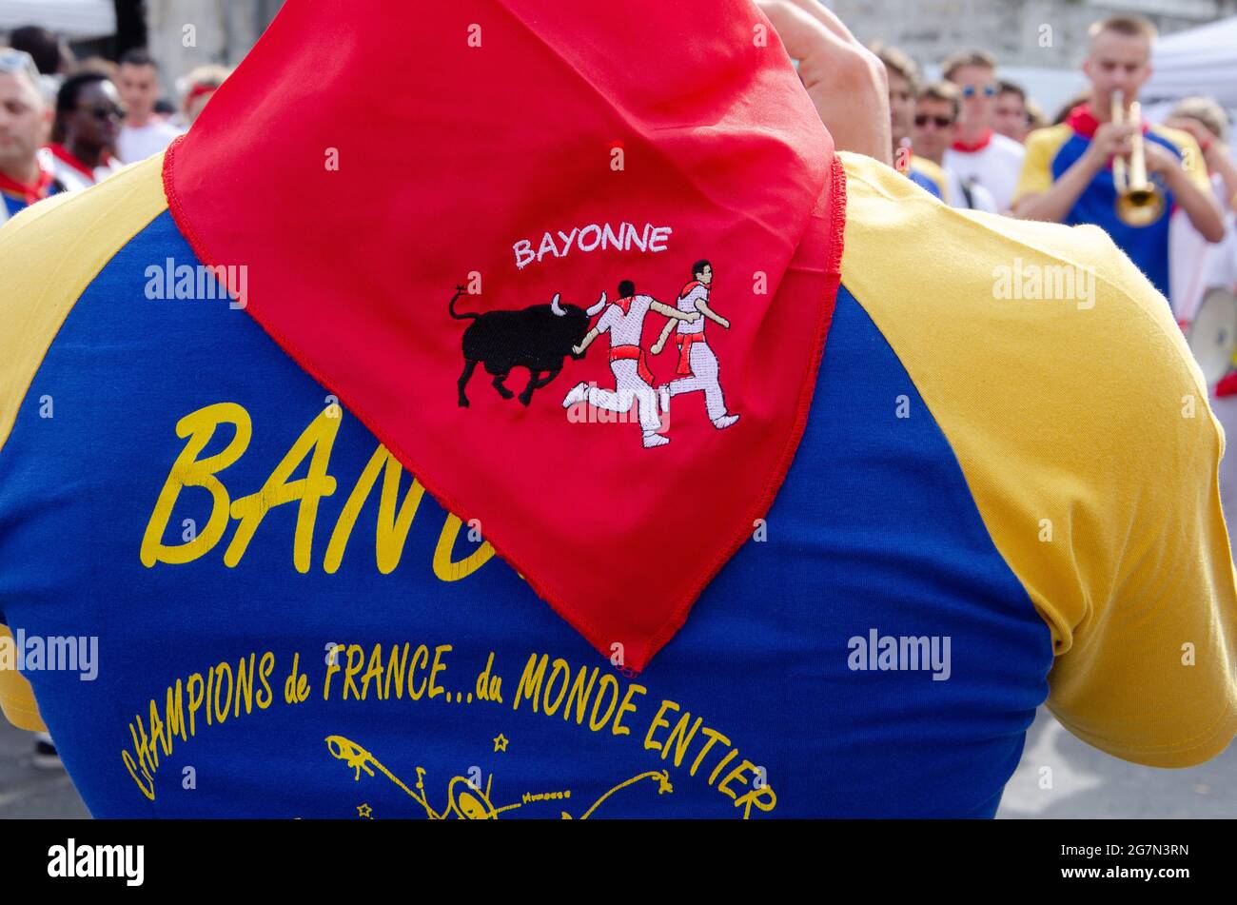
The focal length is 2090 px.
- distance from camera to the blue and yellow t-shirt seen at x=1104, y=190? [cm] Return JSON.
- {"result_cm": 445.7}
